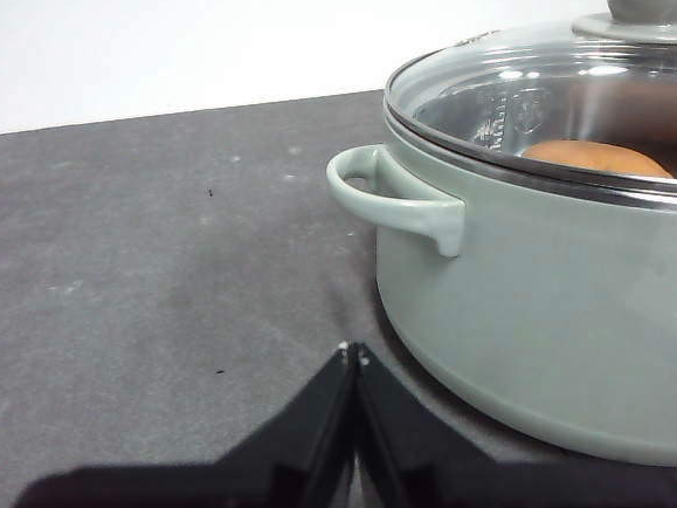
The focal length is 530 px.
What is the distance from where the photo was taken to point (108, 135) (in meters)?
0.68

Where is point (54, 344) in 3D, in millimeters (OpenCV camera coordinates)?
(-177, 57, 338)

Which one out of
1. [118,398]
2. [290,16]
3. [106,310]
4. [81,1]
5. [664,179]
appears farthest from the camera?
[290,16]

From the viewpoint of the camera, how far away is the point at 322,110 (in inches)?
28.40

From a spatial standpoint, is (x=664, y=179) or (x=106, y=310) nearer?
(x=664, y=179)

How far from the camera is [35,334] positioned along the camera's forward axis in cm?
34.8

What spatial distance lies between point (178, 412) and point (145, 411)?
0.02 meters

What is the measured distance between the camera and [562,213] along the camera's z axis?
0.577 feet

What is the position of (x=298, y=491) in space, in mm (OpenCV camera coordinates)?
(-5, 30, 68)

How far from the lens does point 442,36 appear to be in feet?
2.59

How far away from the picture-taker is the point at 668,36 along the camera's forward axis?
0.706 ft

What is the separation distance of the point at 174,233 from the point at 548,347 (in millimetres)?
335

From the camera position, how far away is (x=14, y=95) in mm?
688

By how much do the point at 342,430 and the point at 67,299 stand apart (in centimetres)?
33.4

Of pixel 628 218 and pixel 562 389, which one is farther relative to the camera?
pixel 562 389

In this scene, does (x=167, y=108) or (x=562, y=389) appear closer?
(x=562, y=389)

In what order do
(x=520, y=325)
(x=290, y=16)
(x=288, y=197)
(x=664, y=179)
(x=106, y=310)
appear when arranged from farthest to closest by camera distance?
1. (x=290, y=16)
2. (x=288, y=197)
3. (x=106, y=310)
4. (x=520, y=325)
5. (x=664, y=179)

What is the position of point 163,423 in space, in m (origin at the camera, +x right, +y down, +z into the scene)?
(-0.091, 0.088, 0.281)

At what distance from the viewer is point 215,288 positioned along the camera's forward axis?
381mm

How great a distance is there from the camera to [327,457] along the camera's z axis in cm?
8.9

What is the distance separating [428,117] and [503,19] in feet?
2.02

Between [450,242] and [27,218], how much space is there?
1.404 feet

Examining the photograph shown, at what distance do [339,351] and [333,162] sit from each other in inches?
5.09
